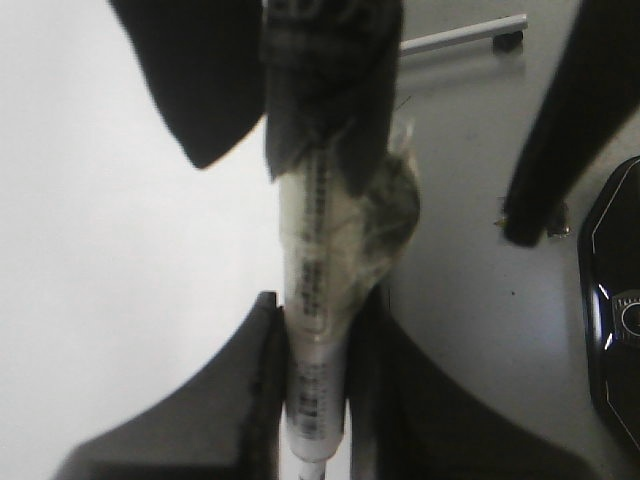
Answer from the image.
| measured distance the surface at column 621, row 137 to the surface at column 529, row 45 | 25.5 cm. |
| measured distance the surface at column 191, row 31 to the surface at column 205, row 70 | 0.8 cm. |
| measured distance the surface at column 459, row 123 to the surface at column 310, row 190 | 102.2 cm. |
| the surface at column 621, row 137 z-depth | 92.0 cm. |
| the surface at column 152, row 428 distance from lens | 6.3 cm. |
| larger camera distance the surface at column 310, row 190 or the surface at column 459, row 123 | The surface at column 459, row 123. |
